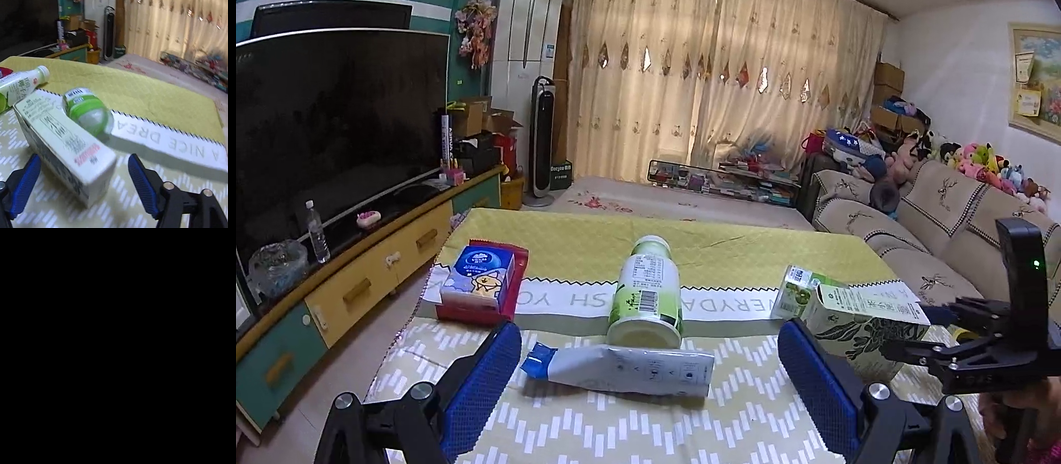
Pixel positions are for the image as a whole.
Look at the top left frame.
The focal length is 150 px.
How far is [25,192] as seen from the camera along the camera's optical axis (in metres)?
0.068

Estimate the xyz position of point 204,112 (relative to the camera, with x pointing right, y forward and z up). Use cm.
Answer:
(19.1, 26.5, 0.5)

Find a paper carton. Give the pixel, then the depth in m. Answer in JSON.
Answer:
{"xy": [65, 147], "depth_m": 0.104}

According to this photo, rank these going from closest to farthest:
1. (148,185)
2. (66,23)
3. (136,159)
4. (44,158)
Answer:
1. (148,185)
2. (136,159)
3. (44,158)
4. (66,23)

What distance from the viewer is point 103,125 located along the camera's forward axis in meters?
0.191

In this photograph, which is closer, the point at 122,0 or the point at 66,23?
the point at 66,23

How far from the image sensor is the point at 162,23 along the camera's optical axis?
2.164 metres

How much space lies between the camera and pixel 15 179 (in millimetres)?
67

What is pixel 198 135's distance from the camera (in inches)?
8.90

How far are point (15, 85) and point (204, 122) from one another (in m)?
0.366

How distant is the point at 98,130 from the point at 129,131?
0.057 meters

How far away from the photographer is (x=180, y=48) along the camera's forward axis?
230.1 centimetres

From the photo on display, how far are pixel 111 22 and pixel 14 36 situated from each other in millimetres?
1446

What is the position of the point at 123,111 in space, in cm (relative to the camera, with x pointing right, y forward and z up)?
(1.6, 25.7, 0.4)

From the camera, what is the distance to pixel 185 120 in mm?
249

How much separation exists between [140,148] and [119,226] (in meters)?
0.110

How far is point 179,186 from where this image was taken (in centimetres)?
16.2

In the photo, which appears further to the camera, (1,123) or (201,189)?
(1,123)
